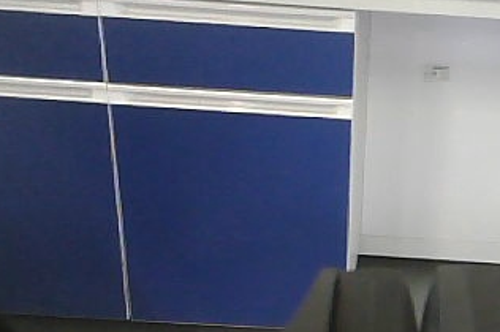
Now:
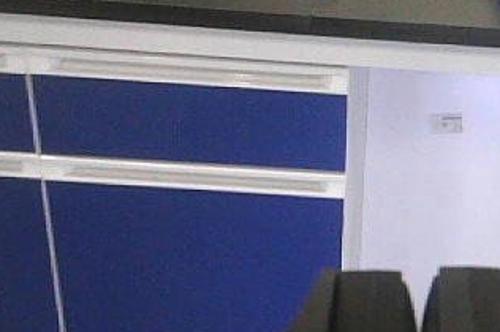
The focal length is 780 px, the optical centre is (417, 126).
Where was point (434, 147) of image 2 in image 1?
[425, 93]
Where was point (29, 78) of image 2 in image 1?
[100, 19]
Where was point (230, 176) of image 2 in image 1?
[259, 101]
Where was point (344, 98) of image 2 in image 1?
[351, 36]
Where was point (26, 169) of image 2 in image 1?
[95, 96]
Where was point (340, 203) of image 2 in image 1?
[349, 122]
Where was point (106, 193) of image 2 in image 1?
[160, 115]
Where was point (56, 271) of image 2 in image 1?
[117, 181]
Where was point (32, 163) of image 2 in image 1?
[100, 90]
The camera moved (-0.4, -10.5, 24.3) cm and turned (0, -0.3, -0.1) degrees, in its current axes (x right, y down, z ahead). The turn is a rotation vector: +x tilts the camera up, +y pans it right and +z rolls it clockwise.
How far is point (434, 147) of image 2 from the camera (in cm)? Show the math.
Match in image 1: (425, 93)
Lens distortion: small
With the camera's turn undone = (425, 93) rotated by (0, 0.3, 0.1) degrees = (429, 93)
Disparity in y = 93 - 147 = -54 px
Pixels from centre = 93 - 126 = -33 px
Depth = (focal length * move down - pixels from centre * move ahead) / disparity = (780 * (-10.5) - (-33) * 24.3) / (-54) = (-8190 - (-801.9)) / (-54) = -7388.1 / (-54) = 136.8 cm
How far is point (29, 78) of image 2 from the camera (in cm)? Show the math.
Match in image 1: (100, 19)
Lens distortion: small
With the camera's turn undone = (100, 19) rotated by (0, 0.3, 0.1) degrees = (105, 19)
Disparity in x = 105 - 29 = 76 px
Pixels from centre = 105 - 417 = -312 px
Depth = (focal length * move right - pixels from centre * move ahead) / disparity = (780 * (-0.4) - (-312) * 24.3) / 76 = (-312 - (-7581.6)) / 76 = 7269.6 / 76 = 95.7 cm
